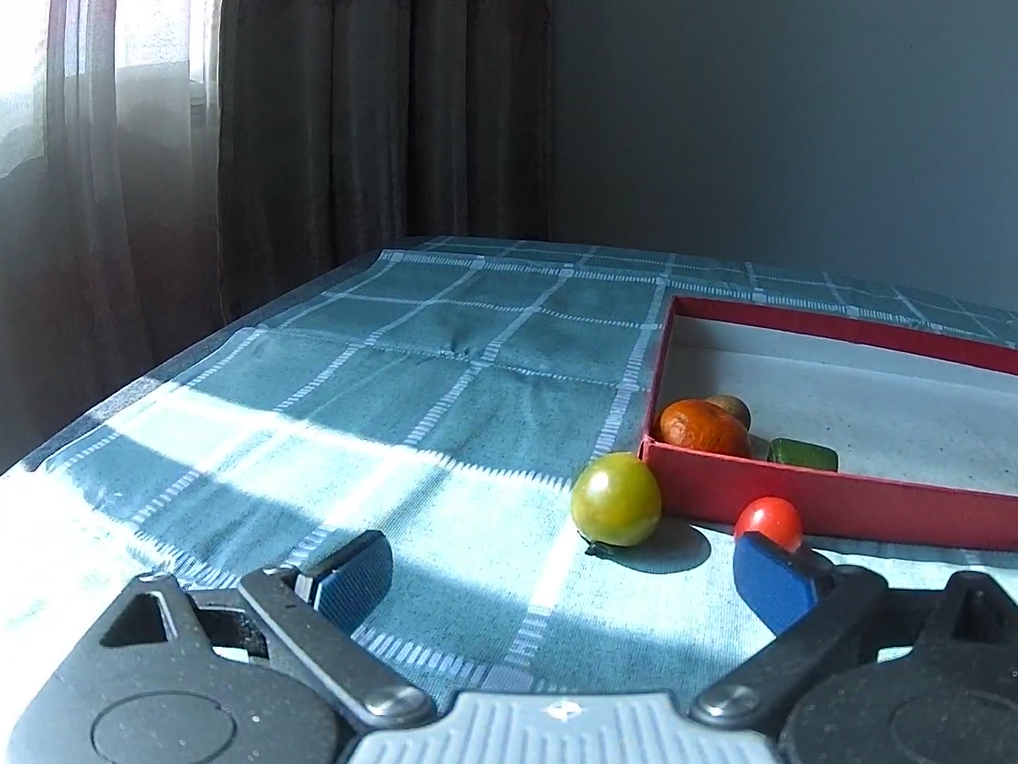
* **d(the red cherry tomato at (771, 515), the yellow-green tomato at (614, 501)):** 5.8 cm
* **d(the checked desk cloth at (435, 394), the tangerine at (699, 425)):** 15.5 cm
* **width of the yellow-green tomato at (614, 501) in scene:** 3.3 cm
